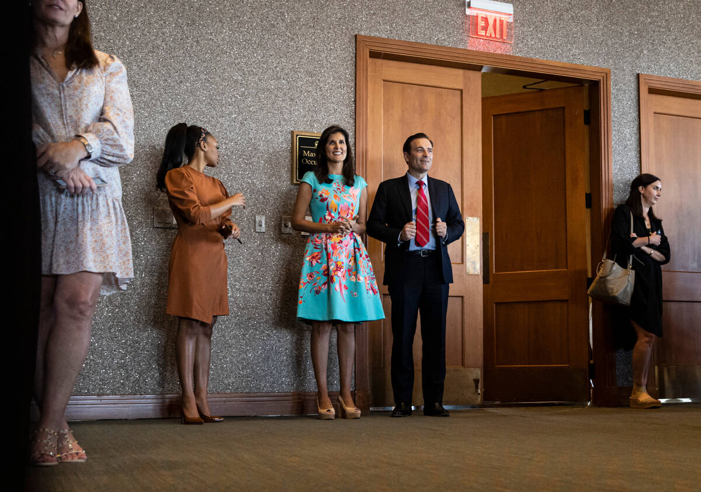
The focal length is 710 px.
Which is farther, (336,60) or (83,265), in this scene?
(336,60)

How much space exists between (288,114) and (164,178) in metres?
0.94

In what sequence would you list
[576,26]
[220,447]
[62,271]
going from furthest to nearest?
[576,26] → [220,447] → [62,271]

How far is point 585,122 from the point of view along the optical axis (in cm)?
503

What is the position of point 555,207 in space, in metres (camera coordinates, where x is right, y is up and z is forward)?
(1.47, 0.27, 5.11)

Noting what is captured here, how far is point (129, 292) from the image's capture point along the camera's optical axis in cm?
374

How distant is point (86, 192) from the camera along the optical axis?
1.90 m

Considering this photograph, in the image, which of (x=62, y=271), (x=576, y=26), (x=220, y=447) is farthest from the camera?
(x=576, y=26)

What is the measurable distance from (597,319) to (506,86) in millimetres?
2476

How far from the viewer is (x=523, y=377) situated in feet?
17.2

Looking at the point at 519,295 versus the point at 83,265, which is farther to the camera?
the point at 519,295

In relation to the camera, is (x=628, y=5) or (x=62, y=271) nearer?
(x=62, y=271)

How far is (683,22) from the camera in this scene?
203 inches

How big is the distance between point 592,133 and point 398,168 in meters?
1.52

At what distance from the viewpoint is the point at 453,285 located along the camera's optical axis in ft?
14.8

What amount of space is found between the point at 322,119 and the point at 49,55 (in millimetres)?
2419

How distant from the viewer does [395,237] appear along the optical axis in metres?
3.74

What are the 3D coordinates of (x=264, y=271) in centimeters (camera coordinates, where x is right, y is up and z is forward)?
(-48, -14, 402)

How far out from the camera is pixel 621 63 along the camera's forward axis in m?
5.02

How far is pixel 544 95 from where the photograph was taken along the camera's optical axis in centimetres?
522

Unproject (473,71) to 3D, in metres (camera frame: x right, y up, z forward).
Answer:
(0.82, 1.16, 4.74)

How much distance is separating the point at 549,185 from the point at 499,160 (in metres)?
0.45

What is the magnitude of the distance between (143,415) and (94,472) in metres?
2.02
